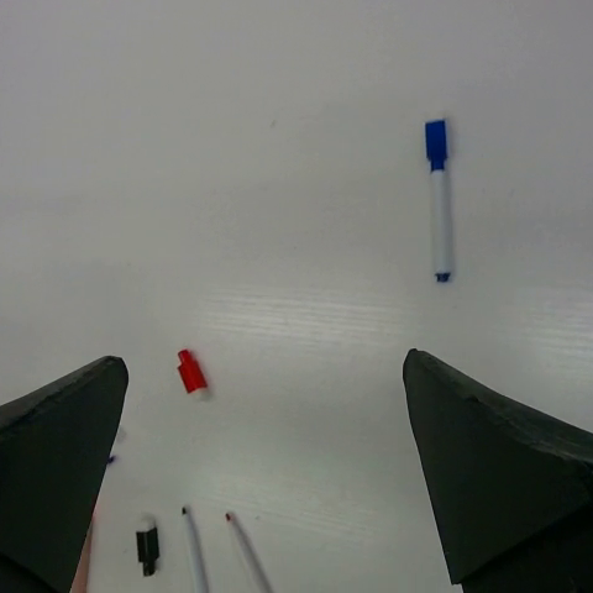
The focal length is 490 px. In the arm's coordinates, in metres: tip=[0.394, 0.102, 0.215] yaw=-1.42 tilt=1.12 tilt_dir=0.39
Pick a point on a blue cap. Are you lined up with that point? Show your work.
Blue cap: at (434, 129)
Where the gripper would land, going straight down: (402, 378)
Offset right in the image ≈ 0.034 m
Offset up in the image ≈ 0.156 m
Image right, in the arm's axes = (cos(yaw), sin(yaw)) = (cos(-1.42), sin(-1.42)) = (0.150, -0.989)
Image up, in the arm's axes = (-sin(yaw), cos(yaw)) = (0.989, 0.150)
Move = offset right × image right + offset up × image up = 0.034 × (0.150, -0.989) + 0.156 × (0.989, 0.150) = (0.159, -0.010) m
Target = tip + move = (0.394, 0.102) + (0.159, -0.010) = (0.553, 0.092) m
Length of the move = √(0.159² + (-0.010)²) = 0.159 m
Lined up (within 0.02 m)? 0.159 ≥ 0.02, so no
